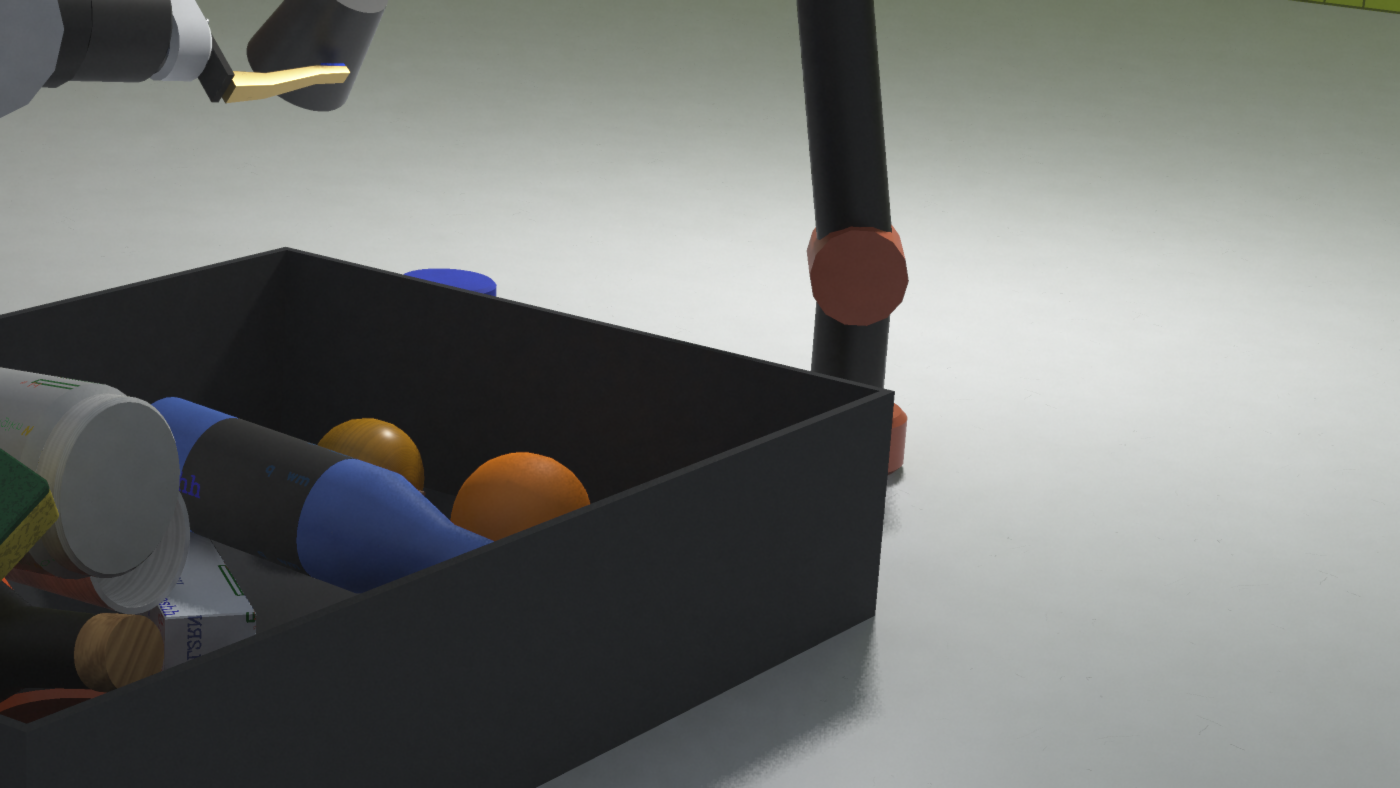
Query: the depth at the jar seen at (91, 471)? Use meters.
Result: 1.27 m
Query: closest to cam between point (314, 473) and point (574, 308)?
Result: point (314, 473)
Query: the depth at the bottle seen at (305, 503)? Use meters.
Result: 1.43 m
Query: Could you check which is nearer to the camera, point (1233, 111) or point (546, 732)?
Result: point (546, 732)
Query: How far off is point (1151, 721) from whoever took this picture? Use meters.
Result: 1.46 m
